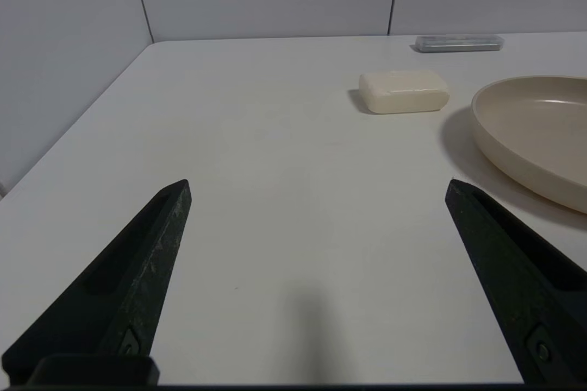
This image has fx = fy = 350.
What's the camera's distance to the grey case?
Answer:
545mm
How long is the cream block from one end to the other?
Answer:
95mm
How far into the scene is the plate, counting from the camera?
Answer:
280mm
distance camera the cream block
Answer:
387mm
